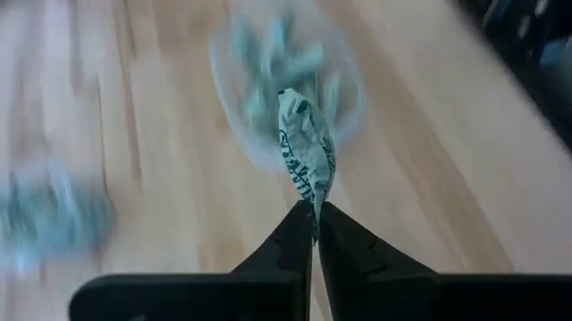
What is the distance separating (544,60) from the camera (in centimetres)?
19.9

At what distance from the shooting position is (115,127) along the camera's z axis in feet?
1.01

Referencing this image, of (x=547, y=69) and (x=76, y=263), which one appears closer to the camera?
(x=547, y=69)

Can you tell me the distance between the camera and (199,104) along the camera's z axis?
282 millimetres

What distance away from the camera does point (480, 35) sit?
22.0cm

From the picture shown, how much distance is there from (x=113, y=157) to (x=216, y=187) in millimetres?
130

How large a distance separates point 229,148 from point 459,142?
0.18 meters

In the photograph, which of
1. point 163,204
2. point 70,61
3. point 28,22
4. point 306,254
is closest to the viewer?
point 306,254

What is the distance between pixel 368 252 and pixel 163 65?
0.32m

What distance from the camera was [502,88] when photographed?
20.5 cm

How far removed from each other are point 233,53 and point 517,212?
10.51 inches

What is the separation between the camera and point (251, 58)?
0.28 m

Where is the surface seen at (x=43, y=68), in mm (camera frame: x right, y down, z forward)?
(-322, -125, 376)

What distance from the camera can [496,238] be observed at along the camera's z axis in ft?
0.59

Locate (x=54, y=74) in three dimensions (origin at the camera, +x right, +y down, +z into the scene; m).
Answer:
(-0.298, -0.114, 0.365)

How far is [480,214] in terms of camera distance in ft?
0.61

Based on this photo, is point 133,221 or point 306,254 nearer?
point 306,254

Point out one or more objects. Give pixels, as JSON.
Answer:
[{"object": "crumpled sachet", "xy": [305, 160]}]
